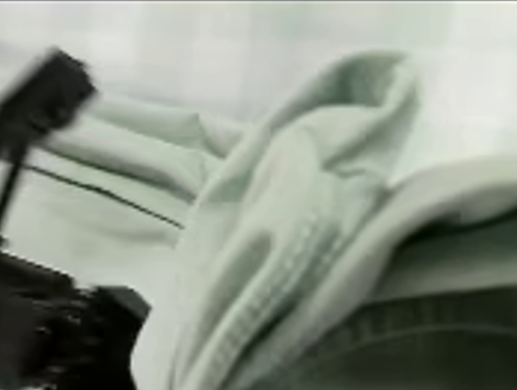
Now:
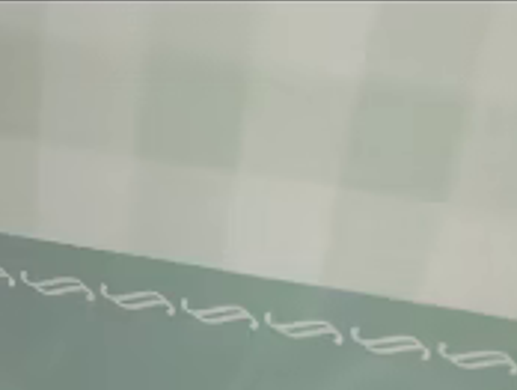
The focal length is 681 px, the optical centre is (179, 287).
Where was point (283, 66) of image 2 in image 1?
[444, 106]
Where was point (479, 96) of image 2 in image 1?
out of view
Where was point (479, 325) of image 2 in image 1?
out of view
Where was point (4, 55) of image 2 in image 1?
[258, 105]
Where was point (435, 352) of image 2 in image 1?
out of view
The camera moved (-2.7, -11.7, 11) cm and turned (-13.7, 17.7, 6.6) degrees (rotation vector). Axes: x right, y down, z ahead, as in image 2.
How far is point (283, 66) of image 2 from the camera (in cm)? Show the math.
In image 1: (444, 106)
Lens distortion: small
Without the rotation = (444, 106) rotated by (13.7, -17.7, -6.6) degrees = (203, -85)
Disparity in y = -85 - 66 = -151 px
Pixels from centre = -85 - 287 = -372 px
Depth = (focal length * move down - pixels from centre * move ahead) / disparity = (681 * (-11.7) - (-372) * 11) / (-151) = (-7967.7 - (-4092)) / (-151) = -3875.7 / (-151) = 25.7 cm
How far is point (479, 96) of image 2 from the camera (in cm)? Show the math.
In image 1: out of view, so can't triangulate
Depth ≈ 25.4 cm
